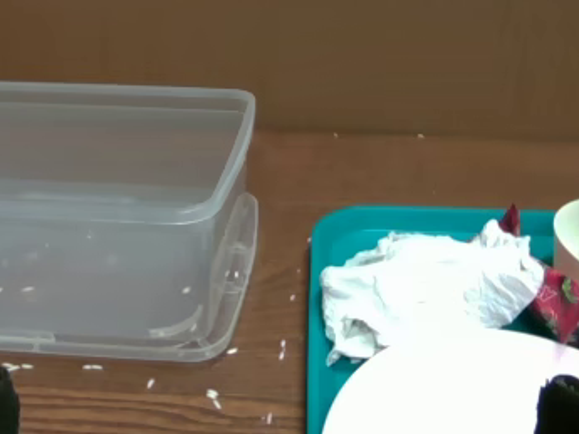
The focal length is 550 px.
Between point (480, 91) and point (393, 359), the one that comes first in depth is point (393, 359).
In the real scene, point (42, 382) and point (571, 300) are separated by 306 mm, point to point.
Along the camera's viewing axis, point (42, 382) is 305 mm out.
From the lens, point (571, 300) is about 319 mm away.
